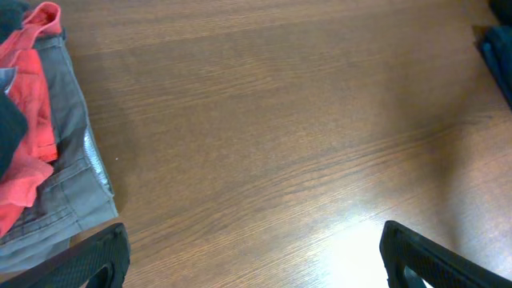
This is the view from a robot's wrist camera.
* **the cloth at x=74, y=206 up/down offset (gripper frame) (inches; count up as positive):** -3.6
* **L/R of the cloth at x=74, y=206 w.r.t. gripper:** left
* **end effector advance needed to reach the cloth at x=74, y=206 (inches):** 5.0
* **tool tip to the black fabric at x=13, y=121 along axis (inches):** 5.6
